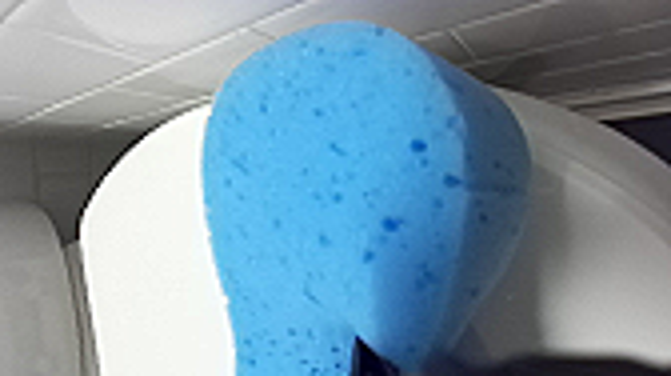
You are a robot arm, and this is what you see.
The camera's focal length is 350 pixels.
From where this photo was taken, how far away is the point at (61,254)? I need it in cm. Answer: Estimated at 44.6 cm.
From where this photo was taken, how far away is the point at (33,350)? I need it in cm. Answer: Estimated at 40.2 cm.
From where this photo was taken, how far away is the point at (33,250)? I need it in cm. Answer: Estimated at 42.5 cm.
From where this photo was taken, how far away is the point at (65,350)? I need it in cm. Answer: Estimated at 42.6 cm.
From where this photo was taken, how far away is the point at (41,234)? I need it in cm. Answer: Estimated at 43.8 cm.
